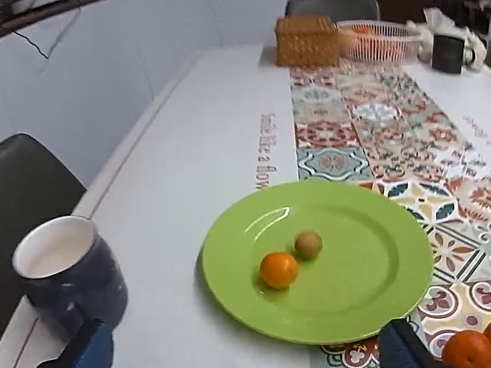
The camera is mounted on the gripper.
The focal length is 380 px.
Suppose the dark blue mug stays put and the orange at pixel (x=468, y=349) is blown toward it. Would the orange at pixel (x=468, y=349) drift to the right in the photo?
No
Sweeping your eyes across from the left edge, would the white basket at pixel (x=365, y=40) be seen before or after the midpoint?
After
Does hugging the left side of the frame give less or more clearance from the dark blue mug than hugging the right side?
Less
